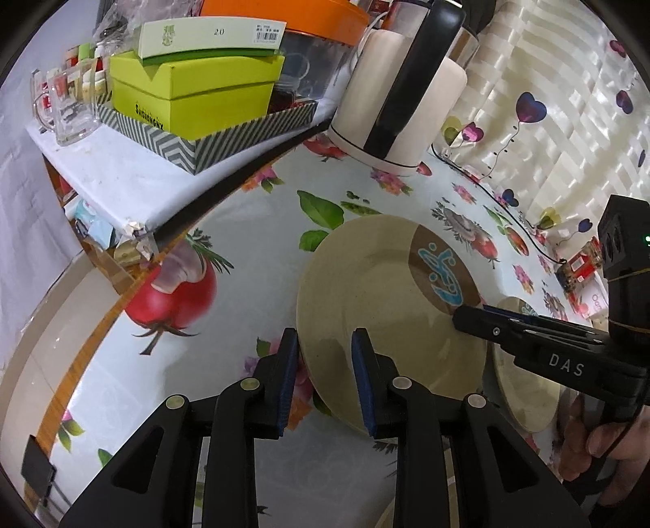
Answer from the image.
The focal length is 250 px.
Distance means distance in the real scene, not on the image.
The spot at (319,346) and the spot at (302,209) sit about 12.4 centimeters from each other.
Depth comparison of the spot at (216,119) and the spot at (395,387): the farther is the spot at (216,119).
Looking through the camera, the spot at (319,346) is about 12.3 centimeters away.
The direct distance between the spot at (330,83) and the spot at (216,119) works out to 32.9 centimeters.
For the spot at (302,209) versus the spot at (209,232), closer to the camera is the spot at (209,232).
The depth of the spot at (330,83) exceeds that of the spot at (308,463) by 30.5 centimeters.
